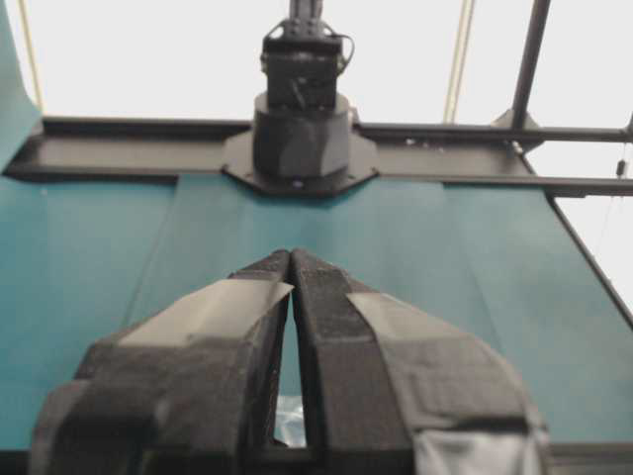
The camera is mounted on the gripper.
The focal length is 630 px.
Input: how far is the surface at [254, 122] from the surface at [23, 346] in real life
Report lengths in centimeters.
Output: 36.5 cm.
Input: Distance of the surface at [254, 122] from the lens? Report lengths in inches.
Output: 29.6 in.
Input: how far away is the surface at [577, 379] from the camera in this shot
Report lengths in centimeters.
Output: 51.3 cm.
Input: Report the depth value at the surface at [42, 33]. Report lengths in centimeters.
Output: 122.9 cm.
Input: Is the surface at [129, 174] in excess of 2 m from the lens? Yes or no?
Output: No.
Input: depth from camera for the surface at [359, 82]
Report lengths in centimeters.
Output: 127.0 cm.
